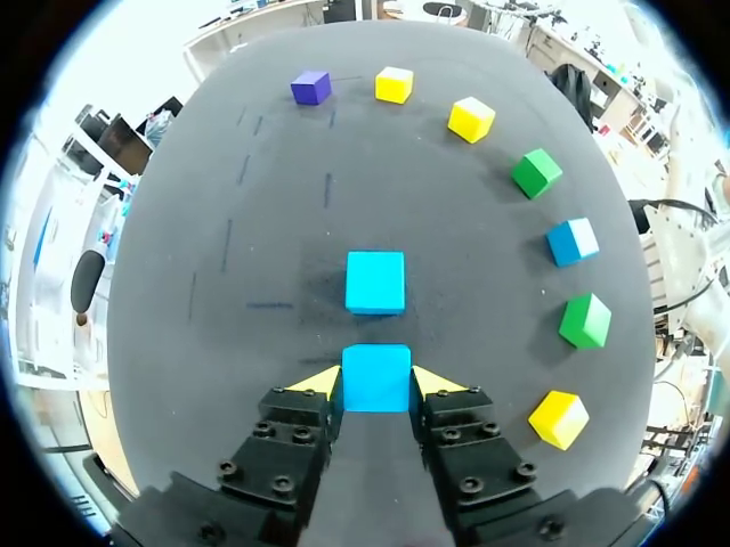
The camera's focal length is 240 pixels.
Estimate depth: the spot at pixel 222,201.
(A) 4.9 inches (B) 6.9 inches
B
depth from camera for the blue cube near 376,378
(A) 1.8 inches (B) 3.9 inches
B
What's the depth to the spot at pixel 258,150?
(A) 19.7 inches (B) 7.4 inches (C) 12.1 inches
B
